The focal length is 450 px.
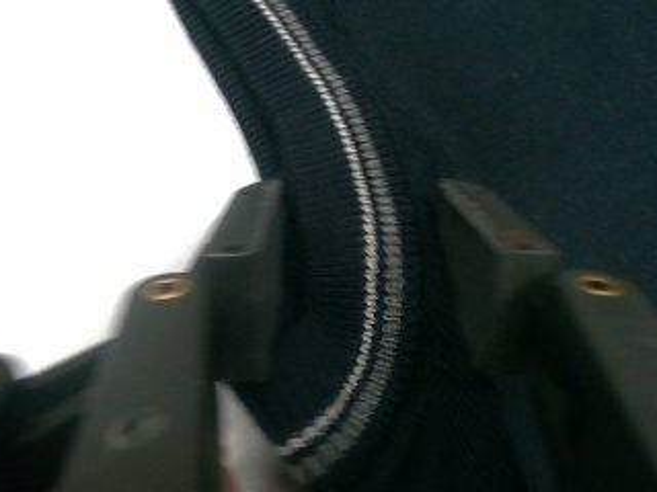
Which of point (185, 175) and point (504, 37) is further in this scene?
point (504, 37)

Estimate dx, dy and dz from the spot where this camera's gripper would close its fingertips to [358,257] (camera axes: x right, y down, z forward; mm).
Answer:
(0, 7, 1)

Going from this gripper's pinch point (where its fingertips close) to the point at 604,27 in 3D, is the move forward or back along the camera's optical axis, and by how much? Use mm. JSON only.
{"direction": "forward", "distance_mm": 28}

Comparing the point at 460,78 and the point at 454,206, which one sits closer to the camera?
the point at 454,206

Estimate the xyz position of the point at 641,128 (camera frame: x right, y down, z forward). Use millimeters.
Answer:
(92, -35, 128)

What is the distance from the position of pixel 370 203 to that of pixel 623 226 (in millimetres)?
75

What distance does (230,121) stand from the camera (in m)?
0.119

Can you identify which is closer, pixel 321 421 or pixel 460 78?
pixel 321 421

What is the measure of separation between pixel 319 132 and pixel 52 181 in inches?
2.82

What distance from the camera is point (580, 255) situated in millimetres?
126

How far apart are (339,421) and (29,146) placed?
0.109 m

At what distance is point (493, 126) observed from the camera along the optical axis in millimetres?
129

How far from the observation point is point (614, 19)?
13.6 cm

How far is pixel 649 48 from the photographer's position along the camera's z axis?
133 mm

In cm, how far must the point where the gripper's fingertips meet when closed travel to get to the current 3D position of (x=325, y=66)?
4.4

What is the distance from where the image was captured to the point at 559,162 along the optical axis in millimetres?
127

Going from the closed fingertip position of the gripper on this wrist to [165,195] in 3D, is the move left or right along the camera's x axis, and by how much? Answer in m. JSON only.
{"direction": "left", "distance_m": 0.046}

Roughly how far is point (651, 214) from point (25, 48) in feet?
0.612

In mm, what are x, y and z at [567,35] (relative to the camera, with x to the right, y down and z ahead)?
(74, -65, 135)

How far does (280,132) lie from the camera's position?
4.61 inches

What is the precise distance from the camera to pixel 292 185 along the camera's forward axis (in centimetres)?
11.6

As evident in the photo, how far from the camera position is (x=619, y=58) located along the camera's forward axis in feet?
0.436

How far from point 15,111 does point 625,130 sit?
0.174 metres

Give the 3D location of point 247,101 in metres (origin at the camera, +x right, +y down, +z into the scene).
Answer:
(-0.022, -0.039, 0.119)

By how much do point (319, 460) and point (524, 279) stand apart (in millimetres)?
63
